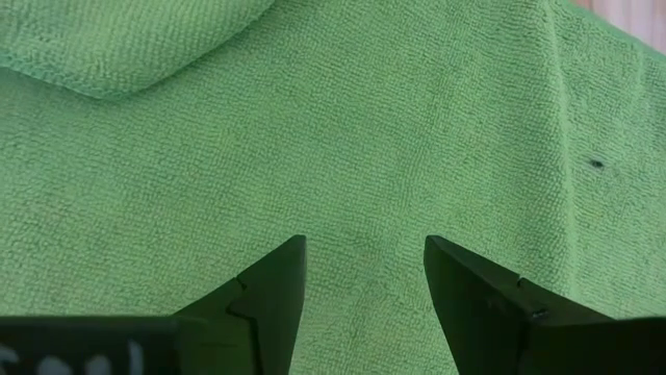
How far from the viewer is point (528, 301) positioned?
0.063m

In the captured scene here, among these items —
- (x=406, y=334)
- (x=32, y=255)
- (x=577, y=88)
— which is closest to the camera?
(x=32, y=255)

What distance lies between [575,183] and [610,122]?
0.127ft

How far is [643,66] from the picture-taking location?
0.176 m

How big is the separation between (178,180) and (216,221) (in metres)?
0.021

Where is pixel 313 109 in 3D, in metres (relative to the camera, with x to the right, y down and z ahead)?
(-0.008, -0.032, 0.136)

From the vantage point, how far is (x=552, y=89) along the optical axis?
0.523 ft

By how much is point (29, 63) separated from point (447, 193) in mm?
163

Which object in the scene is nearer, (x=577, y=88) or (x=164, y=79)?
(x=164, y=79)

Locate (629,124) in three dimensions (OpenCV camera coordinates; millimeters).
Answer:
(153, -33, 173)

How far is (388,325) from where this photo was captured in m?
0.140

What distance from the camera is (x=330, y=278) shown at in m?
0.135

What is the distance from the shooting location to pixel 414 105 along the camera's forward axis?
0.478 ft

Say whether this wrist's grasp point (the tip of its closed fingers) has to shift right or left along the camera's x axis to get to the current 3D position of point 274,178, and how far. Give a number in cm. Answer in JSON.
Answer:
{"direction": "left", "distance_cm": 3.4}

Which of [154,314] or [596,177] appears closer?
[154,314]

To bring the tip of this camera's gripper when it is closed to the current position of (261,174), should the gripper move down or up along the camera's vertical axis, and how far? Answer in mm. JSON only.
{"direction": "up", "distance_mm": 24}

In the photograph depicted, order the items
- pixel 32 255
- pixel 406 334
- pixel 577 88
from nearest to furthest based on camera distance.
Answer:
pixel 32 255 → pixel 406 334 → pixel 577 88

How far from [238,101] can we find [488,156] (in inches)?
4.37

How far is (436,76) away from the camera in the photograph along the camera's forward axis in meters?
0.148

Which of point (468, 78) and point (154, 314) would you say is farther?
point (468, 78)

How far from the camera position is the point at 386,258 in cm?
14.1

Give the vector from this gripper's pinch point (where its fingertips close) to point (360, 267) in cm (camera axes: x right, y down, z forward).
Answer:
(0.0, 1.3, 2.9)

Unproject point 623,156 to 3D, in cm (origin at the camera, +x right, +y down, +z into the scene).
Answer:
(14.9, -1.7, 17.1)

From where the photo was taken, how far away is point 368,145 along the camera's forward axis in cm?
14.1

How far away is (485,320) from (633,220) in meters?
0.157

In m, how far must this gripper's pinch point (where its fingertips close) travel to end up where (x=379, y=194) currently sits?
0.037

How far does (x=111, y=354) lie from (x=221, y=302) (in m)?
0.027
